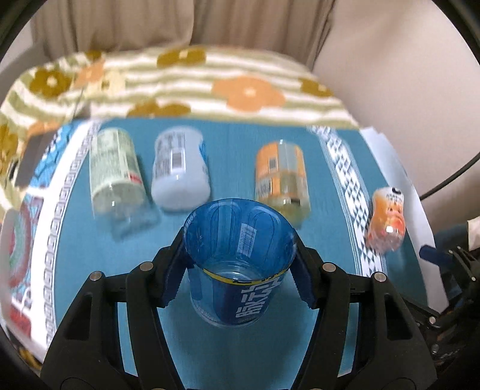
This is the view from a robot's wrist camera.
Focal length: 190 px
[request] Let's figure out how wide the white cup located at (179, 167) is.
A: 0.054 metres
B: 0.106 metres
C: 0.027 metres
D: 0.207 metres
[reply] A: 0.054 metres
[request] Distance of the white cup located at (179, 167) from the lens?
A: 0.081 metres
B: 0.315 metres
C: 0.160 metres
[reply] C: 0.160 metres
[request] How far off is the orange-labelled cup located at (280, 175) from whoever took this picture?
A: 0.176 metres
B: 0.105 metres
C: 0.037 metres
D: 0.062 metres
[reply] A: 0.176 metres
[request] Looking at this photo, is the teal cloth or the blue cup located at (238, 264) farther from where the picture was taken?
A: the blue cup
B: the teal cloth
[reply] B: the teal cloth
